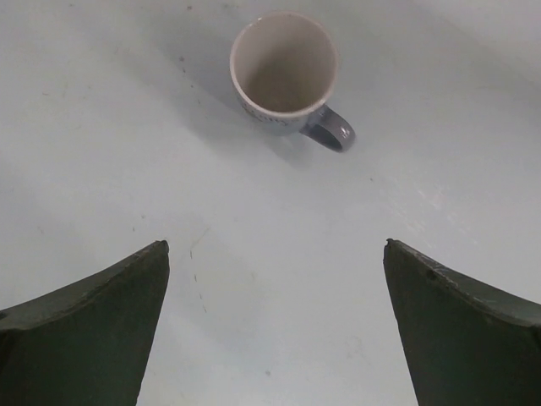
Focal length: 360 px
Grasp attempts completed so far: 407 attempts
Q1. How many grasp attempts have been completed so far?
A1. So far, 407 grasp attempts have been completed.

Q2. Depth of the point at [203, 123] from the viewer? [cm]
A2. 31.2 cm

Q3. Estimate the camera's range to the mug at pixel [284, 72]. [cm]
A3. 28.7 cm

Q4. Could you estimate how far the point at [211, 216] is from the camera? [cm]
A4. 30.5 cm

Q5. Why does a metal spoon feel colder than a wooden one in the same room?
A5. Metal conducts heat away from your hand faster than wood does, so it feels colder.

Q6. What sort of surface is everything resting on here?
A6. It is a plain, pale surface with a few small specks and marks on it.

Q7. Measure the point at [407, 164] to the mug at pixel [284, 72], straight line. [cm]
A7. 12.9 cm

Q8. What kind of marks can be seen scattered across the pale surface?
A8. Small dark specks and faint smudges

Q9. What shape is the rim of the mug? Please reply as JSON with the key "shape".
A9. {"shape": "round"}

